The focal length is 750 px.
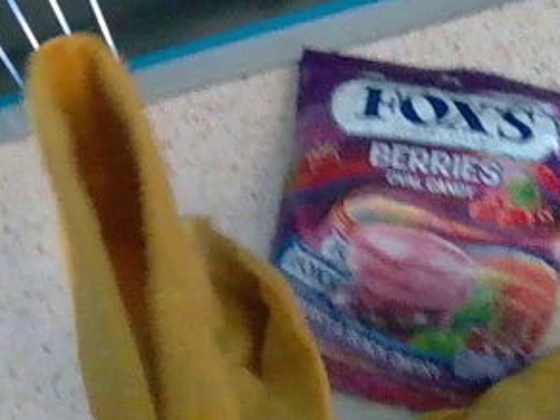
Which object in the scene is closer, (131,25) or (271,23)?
(131,25)

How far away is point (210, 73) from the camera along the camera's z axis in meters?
0.40

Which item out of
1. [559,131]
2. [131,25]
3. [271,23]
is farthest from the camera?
[271,23]

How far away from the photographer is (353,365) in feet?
1.05

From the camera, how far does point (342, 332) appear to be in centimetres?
31.9

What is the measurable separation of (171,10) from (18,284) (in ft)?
0.53

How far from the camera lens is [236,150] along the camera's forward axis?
0.38 metres

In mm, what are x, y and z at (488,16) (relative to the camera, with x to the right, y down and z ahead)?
(103, -98, 400)

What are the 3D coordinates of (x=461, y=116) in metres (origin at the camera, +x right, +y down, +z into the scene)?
(0.078, -0.042, 0.347)

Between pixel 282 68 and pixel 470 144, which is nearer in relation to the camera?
pixel 470 144

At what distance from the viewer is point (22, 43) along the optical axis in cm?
36.7

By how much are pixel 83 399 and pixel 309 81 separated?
0.19 metres

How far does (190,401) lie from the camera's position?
0.10 m

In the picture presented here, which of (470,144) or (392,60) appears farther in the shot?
(392,60)

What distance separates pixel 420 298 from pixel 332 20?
0.17m

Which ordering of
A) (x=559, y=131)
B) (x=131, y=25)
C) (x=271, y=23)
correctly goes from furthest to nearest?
(x=271, y=23)
(x=131, y=25)
(x=559, y=131)

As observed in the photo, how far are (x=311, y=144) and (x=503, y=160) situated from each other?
8.1 cm

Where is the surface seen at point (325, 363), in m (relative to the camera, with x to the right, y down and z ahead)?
(0.018, 0.065, 0.323)

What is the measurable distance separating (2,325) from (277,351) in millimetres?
229

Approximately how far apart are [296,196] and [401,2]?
0.451 feet

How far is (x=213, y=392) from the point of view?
9.9 centimetres

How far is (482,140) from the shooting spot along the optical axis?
13.40 inches

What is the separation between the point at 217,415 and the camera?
0.10 meters
